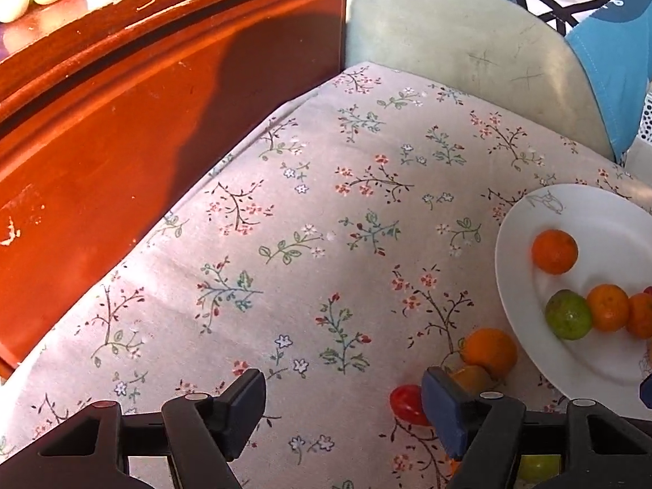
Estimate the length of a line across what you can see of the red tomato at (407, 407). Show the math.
Real size ≈ 2.2 cm
Opposite edges: (402, 384), (412, 424)
Apparent size = sqrt((412 - 402)^2 + (424 - 384)^2) = 41 px
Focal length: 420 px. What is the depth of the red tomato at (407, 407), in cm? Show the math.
Depth = focal length * real size / apparent size = 420 * 2.2 / 41 = 22.5 cm
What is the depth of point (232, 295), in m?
0.26
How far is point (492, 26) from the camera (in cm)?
33.0
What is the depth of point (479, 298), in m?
0.27
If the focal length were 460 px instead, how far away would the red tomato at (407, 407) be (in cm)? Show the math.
Depth = focal length * real size / apparent size = 460 * 2.2 / 41 = 24.7 cm
